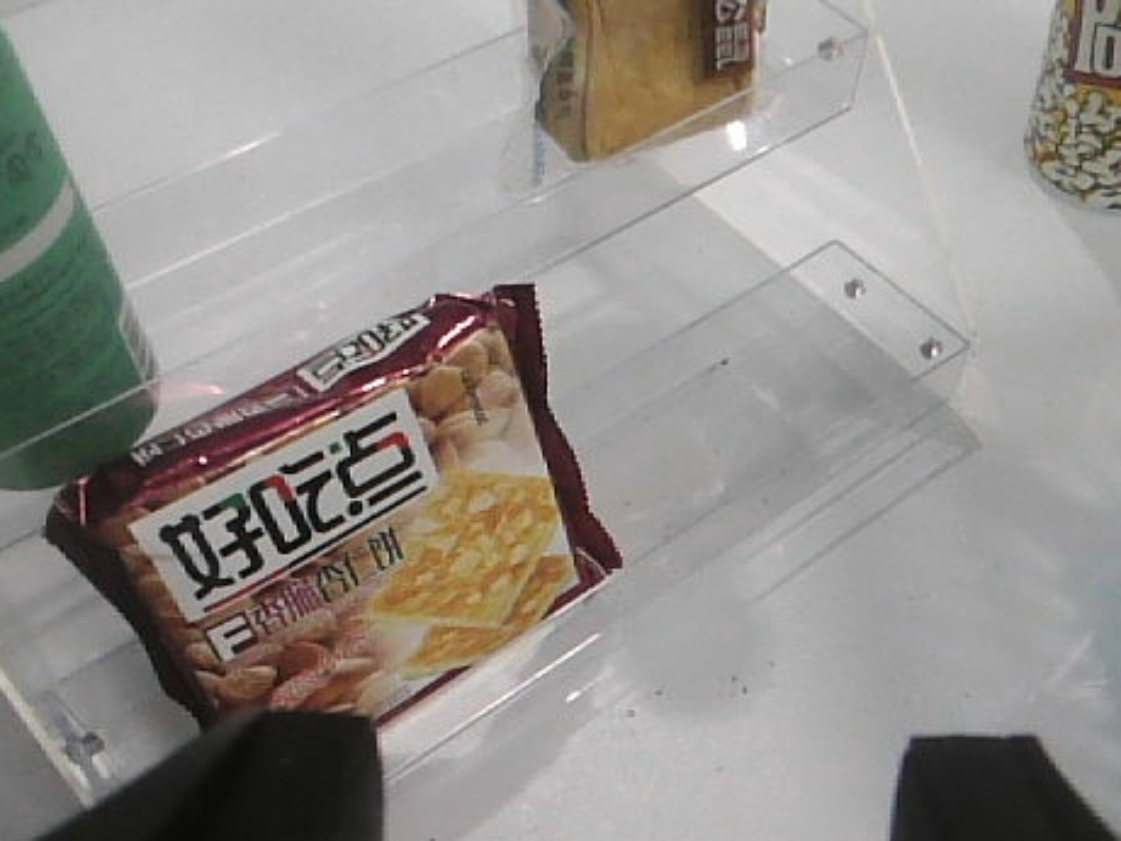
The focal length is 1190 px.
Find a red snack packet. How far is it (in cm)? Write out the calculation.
Pixel: (348, 533)
Edges: (145, 641), (558, 428)
Size in the image = sqrt((558 - 145)^2 + (641 - 428)^2) = 465 px
Real size: about 13.5 cm
Depth = focal length * real size / size in the image = 1190 * 13.5 / 465 = 34.5 cm
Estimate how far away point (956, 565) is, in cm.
45.0
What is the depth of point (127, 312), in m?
0.33
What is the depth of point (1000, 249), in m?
0.55
